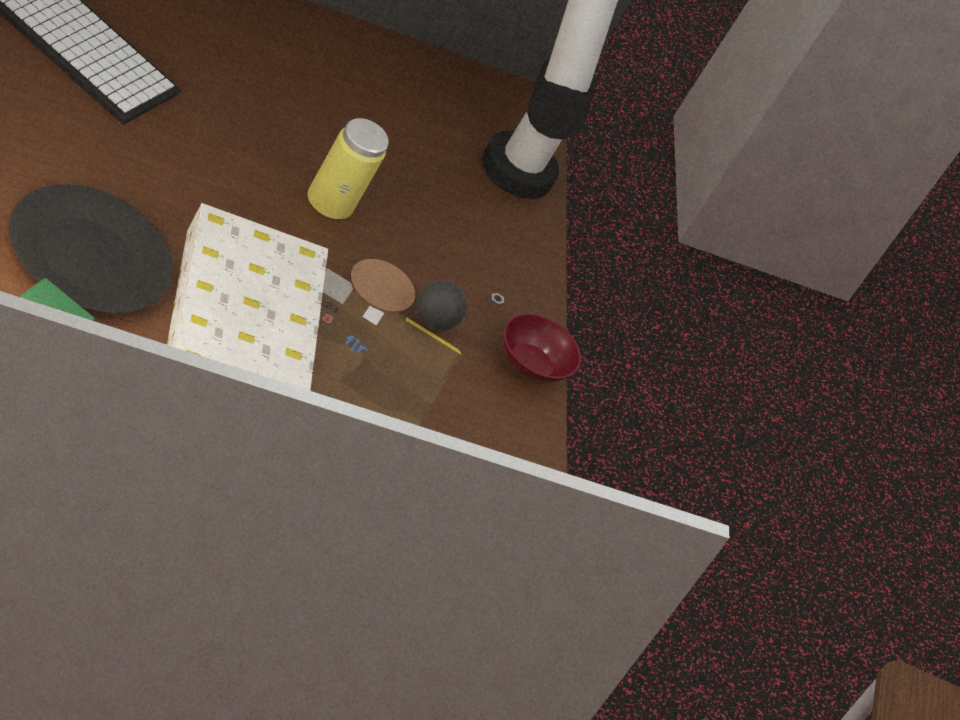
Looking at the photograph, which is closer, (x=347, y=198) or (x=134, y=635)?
(x=134, y=635)

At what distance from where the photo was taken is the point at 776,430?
18.858ft

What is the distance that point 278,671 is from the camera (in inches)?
154.89

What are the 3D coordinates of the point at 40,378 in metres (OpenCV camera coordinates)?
(-0.504, 0.021, 3.570)

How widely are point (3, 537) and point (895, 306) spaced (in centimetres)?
278.7

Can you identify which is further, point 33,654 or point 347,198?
point 347,198

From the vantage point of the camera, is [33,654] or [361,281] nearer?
[33,654]

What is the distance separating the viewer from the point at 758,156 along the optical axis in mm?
5833

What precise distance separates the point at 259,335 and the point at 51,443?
58.9cm

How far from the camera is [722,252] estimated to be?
600.8 cm

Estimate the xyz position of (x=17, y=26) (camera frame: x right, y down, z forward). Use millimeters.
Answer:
(-665, -479, 4472)

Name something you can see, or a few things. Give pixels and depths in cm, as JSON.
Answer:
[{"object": "plate", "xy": [91, 247], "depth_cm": 423.9}, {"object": "bowl", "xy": [540, 348], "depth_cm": 449.3}]

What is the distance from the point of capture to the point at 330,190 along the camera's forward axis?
4.454m

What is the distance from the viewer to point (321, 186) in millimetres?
4463

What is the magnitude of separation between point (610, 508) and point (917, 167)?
2.303m

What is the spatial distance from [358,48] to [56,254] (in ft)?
2.541

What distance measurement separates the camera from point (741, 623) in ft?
17.606

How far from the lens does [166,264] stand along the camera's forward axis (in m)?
4.259
